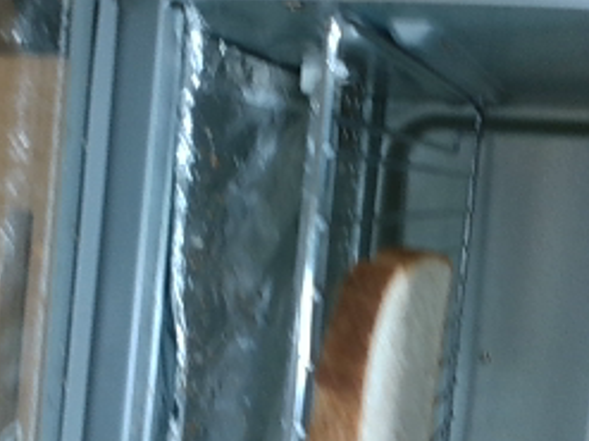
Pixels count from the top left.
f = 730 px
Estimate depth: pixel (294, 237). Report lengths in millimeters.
The depth is 314 mm.
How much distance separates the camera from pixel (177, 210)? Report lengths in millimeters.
Depth: 202 mm.
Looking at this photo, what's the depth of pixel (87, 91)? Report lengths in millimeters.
I'd say 196 mm.
